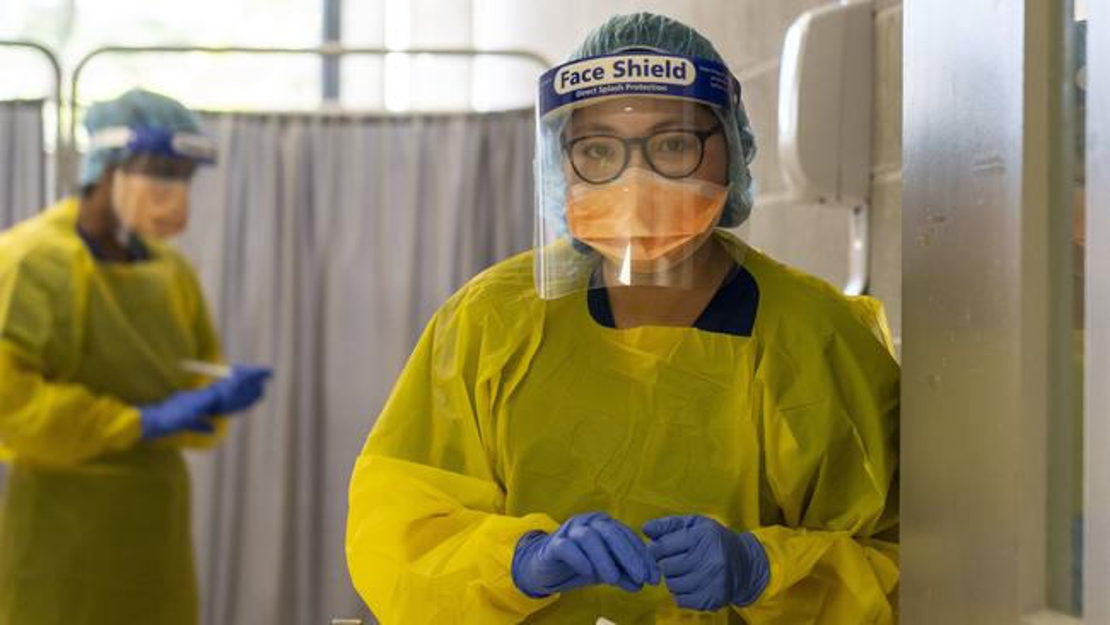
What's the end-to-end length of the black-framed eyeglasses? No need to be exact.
14 centimetres
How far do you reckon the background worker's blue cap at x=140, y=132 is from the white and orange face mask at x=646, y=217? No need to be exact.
204 centimetres
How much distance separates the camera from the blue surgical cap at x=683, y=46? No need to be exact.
176 centimetres
